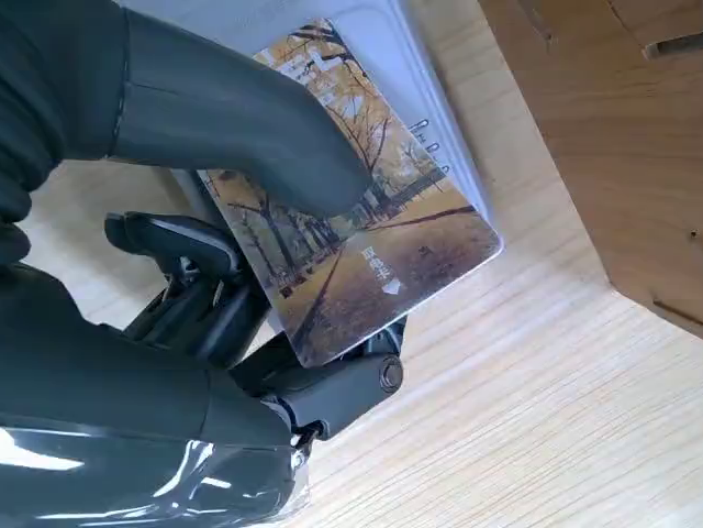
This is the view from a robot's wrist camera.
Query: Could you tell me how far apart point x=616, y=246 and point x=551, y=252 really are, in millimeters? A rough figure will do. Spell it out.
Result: Twenty-five millimetres
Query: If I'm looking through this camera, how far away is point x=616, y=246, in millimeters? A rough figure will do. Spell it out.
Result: One hundred eighty-seven millimetres
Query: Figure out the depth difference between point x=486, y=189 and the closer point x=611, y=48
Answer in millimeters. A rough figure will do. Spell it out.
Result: Fifty-seven millimetres
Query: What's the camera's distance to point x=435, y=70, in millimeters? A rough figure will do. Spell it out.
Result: One hundred eighty-three millimetres
